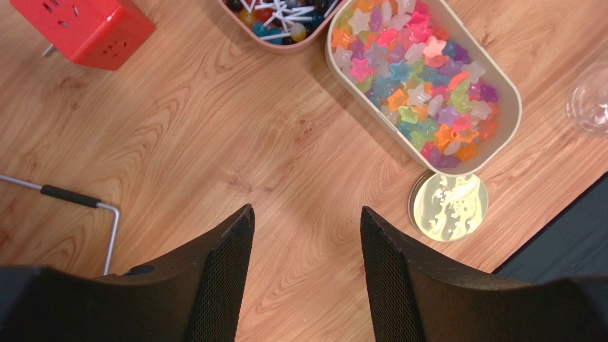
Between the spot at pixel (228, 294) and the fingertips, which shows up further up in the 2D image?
The fingertips.
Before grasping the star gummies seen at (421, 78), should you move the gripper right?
Yes.
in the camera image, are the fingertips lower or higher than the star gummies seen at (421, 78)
Lower.
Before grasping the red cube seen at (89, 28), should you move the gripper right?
No.
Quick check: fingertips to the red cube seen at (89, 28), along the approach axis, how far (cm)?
Approximately 14.8 cm.
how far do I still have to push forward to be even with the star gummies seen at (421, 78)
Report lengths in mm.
Approximately 171 mm.
